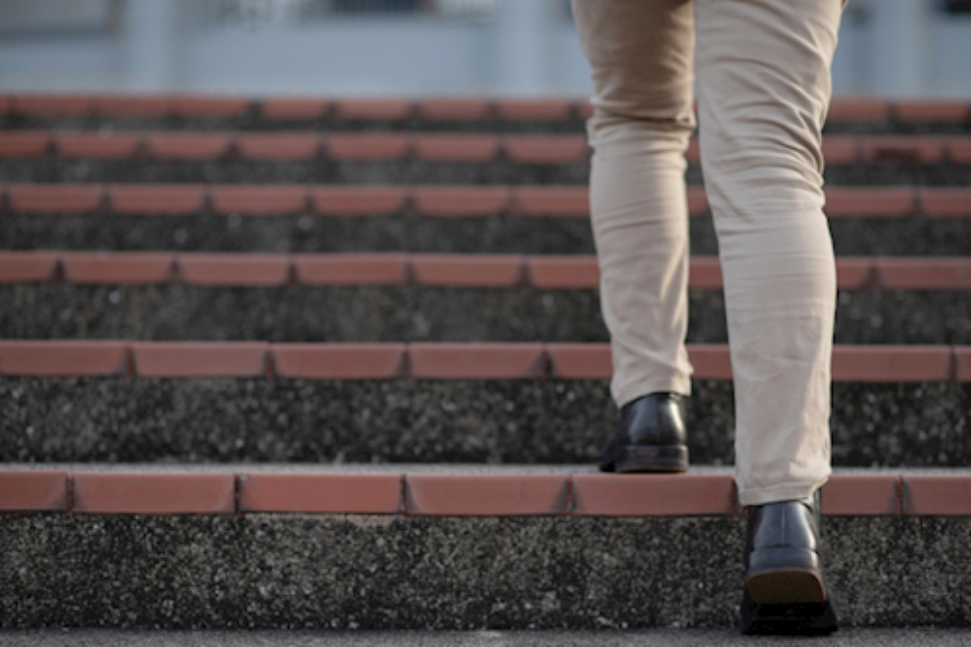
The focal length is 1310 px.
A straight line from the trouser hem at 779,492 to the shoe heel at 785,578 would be 0.3 feet long.
